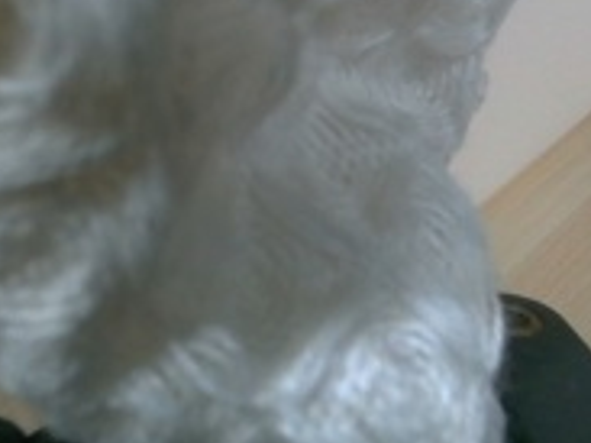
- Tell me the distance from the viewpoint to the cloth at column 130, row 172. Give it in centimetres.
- 5.8 centimetres
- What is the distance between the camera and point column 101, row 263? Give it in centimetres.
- 6.0 centimetres
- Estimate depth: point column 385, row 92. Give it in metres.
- 0.067 metres
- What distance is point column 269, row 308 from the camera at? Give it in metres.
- 0.062 metres
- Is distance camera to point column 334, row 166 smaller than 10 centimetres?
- yes
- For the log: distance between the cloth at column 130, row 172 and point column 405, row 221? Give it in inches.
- 1.0 inches
